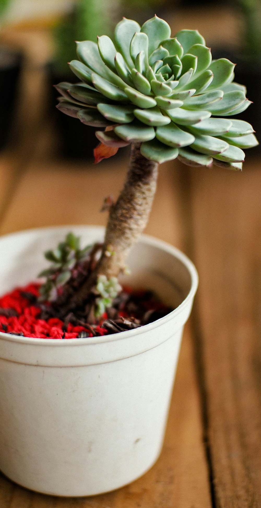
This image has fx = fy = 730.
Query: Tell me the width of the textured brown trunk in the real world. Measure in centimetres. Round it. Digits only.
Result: 2
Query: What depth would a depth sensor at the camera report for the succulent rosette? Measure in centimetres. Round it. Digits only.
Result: 34
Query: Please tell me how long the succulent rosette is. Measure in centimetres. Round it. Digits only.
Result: 10
